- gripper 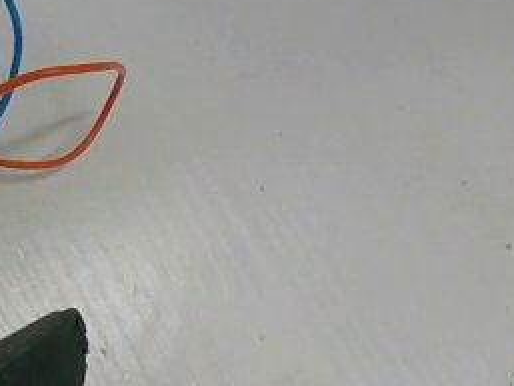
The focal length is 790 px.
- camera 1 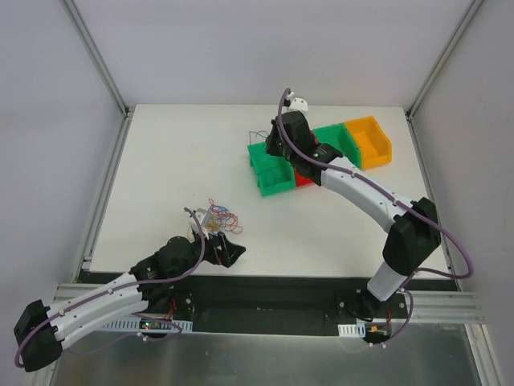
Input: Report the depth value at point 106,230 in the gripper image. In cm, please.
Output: 20.9 cm.
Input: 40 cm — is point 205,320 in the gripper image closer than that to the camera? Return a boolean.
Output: True
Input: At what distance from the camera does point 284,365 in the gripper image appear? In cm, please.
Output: 22.3 cm.
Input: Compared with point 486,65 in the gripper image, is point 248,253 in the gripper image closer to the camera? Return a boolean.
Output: True
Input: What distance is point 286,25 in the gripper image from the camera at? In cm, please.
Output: 26.0 cm.
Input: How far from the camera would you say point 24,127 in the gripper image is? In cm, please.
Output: 20.7 cm.
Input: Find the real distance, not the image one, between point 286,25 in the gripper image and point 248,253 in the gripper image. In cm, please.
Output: 8.0 cm.
